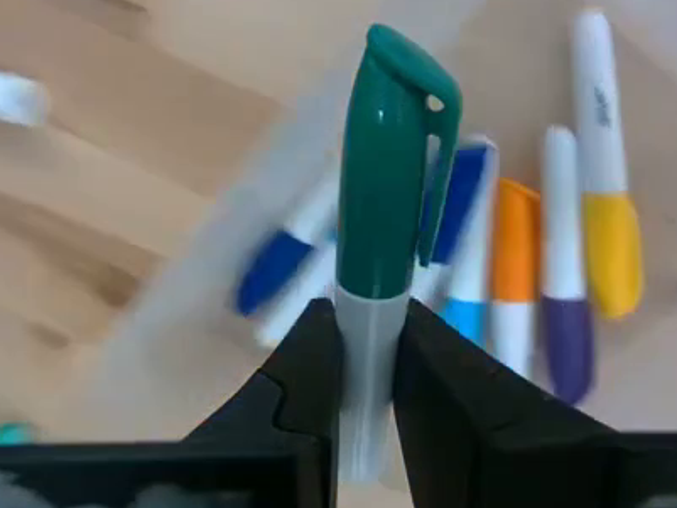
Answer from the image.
the green cap @ (390, 156) observed depth = 3in
lens-to-pixel (389, 176) distance = 3in
pixel (64, 427) distance from lens = 10in
which farther pixel (443, 335) or pixel (650, 43) = pixel (650, 43)
